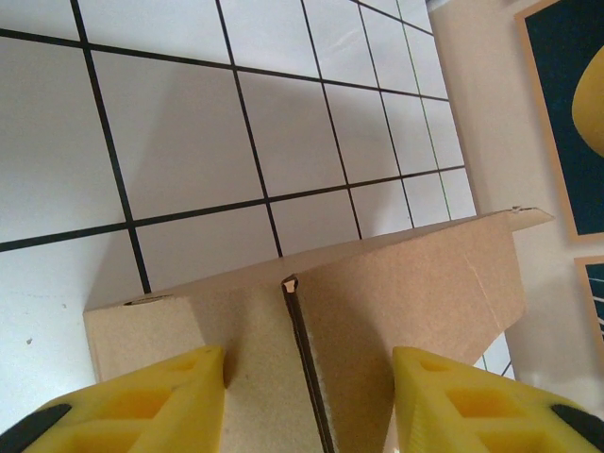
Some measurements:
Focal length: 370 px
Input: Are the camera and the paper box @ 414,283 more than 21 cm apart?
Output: No
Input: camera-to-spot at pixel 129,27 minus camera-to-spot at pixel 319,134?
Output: -10.7 cm
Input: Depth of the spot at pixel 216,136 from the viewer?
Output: 25.1 cm
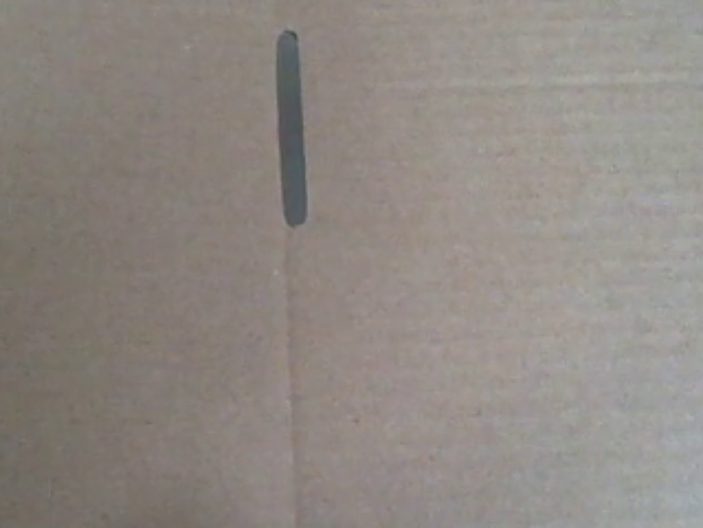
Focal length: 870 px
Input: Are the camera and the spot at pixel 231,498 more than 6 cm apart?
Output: Yes
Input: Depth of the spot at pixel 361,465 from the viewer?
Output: 10.0 cm
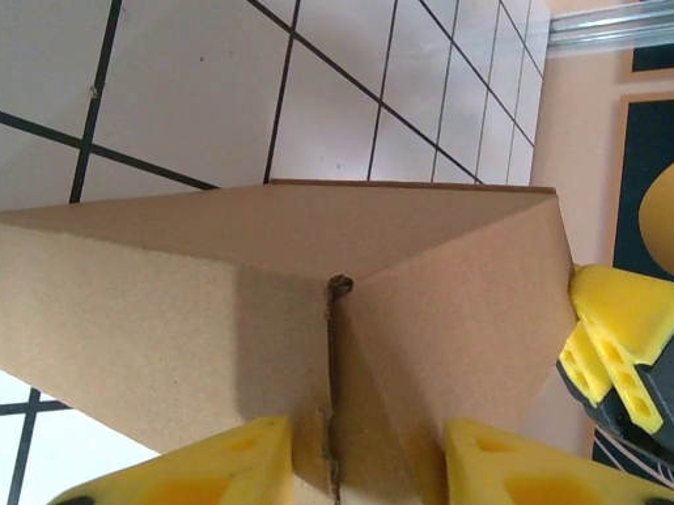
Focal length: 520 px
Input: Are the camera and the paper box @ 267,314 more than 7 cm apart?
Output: Yes
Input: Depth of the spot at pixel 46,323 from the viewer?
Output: 14.9 cm
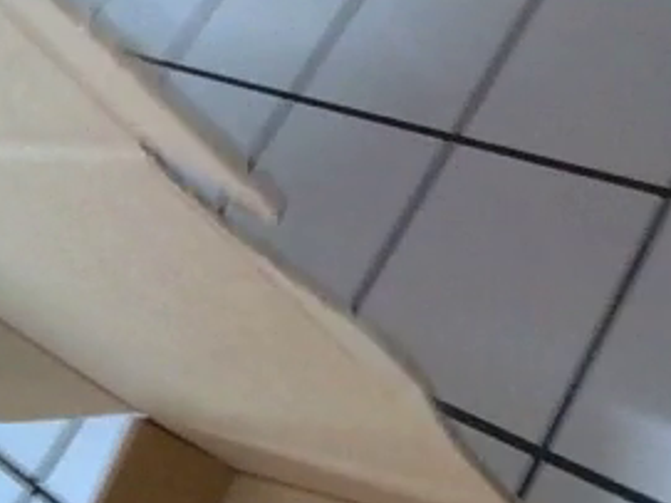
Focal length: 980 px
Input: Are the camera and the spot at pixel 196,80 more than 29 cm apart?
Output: Yes
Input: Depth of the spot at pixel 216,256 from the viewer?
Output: 17.7 cm
